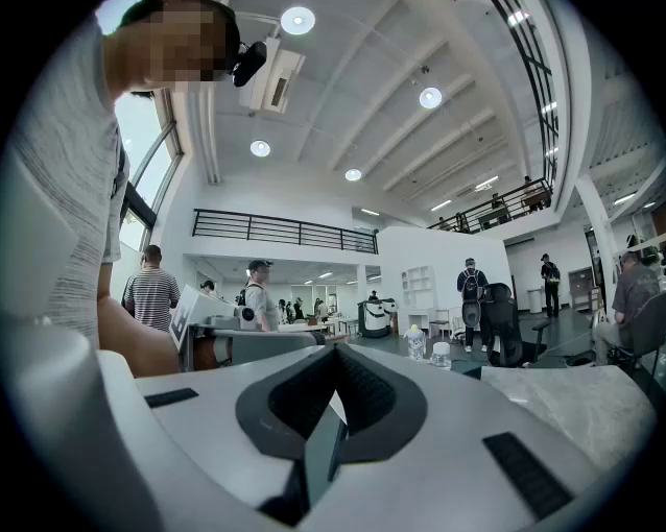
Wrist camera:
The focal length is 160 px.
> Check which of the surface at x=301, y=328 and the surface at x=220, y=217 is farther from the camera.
the surface at x=220, y=217
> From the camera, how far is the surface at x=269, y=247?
about 4.25 meters
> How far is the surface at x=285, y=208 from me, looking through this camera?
about 4.79 meters
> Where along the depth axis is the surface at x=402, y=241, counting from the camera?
about 4.94 meters
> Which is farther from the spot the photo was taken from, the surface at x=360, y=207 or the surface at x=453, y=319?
the surface at x=360, y=207
